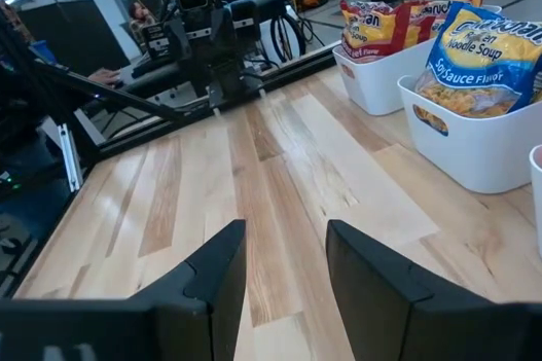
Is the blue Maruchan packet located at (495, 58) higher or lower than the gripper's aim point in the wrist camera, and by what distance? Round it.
Up 5 cm.
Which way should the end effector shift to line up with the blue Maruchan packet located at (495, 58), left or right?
Right.
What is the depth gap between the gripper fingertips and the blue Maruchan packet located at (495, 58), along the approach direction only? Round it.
17 cm.
